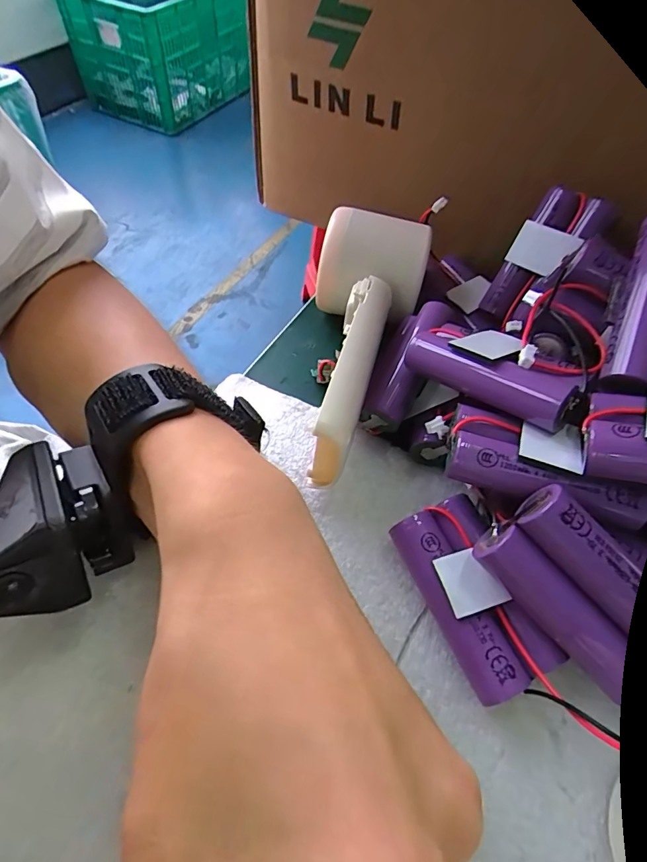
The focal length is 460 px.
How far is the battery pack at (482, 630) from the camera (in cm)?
16.6
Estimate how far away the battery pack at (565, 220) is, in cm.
23.1
